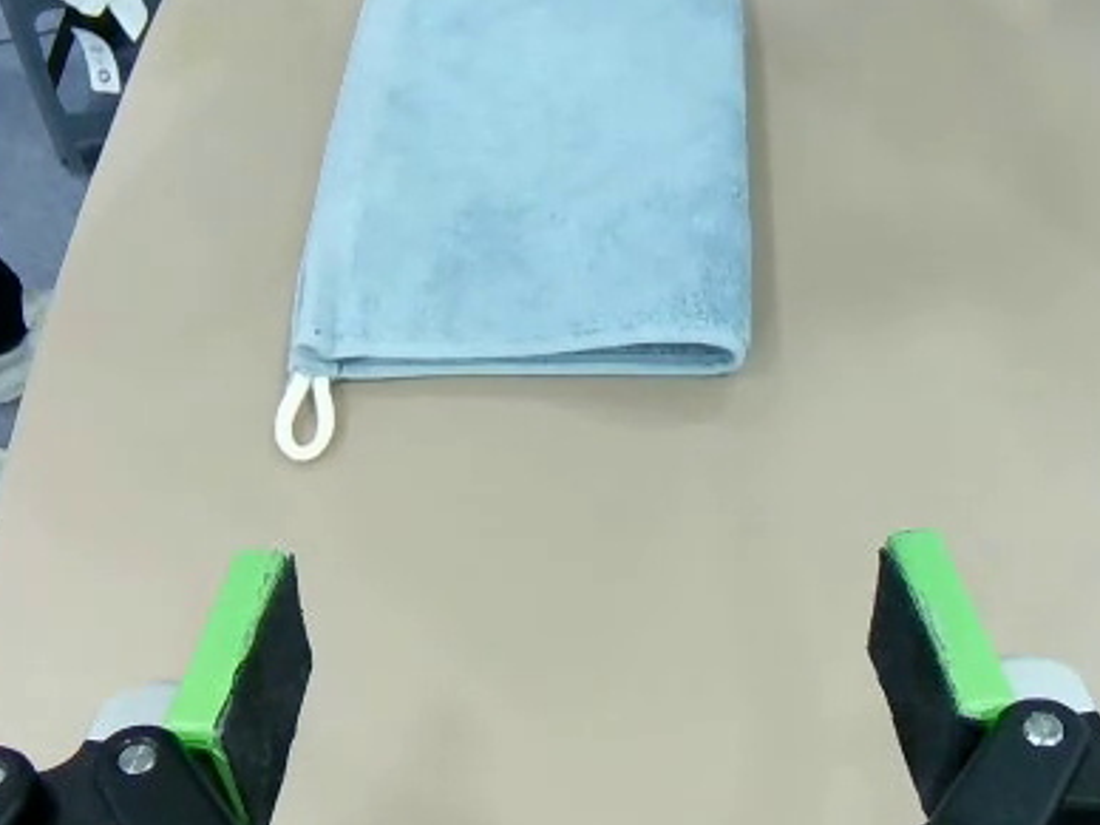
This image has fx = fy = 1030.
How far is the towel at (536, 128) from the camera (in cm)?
43.9
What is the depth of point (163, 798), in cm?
8.3
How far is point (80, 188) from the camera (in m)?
1.548
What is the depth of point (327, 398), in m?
0.365
